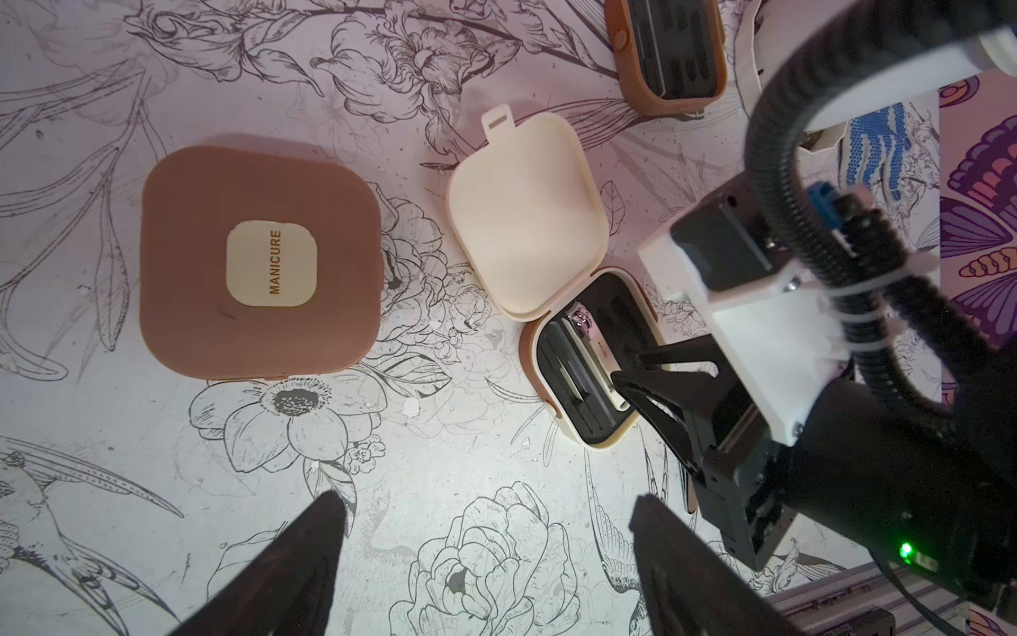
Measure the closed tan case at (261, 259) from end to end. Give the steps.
Real size ≈ 10.7 cm
Endpoints: (260, 377), (263, 155)
Size in pixels = sqrt((263 - 260)^2 + (377 - 155)^2) = 222 px
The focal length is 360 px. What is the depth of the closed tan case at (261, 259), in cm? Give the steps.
Distance from the camera = focal length * real size / size in pixels = 360 * 10.7 / 222 = 17.4 cm
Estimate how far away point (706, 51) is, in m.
0.316
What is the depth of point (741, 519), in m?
0.144
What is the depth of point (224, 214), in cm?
17.8
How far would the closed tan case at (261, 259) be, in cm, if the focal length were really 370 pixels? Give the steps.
Distance from the camera = focal length * real size / size in pixels = 370 * 10.7 / 222 = 17.8 cm
